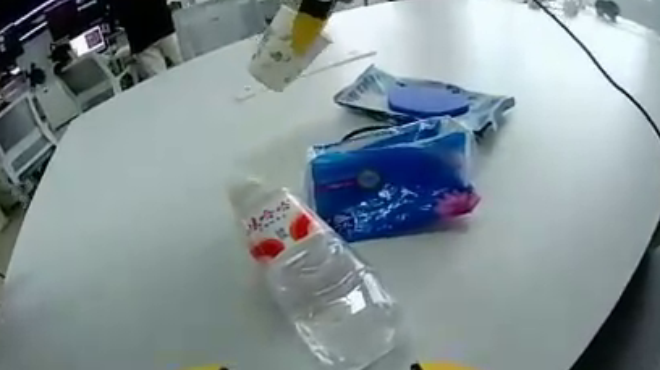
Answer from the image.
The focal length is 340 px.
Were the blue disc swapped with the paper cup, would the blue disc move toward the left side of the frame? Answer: yes
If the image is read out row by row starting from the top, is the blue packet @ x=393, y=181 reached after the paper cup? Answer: yes
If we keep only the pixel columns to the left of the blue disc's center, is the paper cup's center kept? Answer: yes
